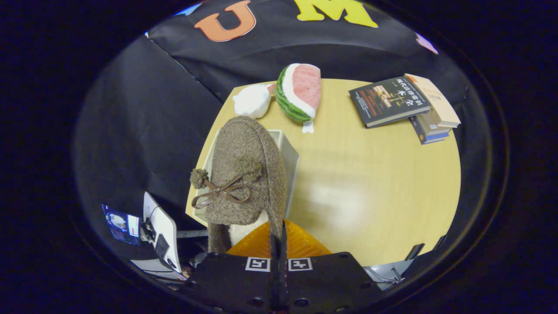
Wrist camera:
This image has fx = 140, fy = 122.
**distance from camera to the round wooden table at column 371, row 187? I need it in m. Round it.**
It's about 0.33 m away.

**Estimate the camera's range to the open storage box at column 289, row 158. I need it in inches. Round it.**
13 in.

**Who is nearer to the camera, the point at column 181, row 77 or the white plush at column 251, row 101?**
The white plush at column 251, row 101, I think.

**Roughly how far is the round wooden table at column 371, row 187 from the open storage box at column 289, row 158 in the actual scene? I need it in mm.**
248 mm or so.

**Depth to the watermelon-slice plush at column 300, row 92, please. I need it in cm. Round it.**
I'd estimate 38 cm.

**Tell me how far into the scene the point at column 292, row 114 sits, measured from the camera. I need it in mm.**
It's about 400 mm away.

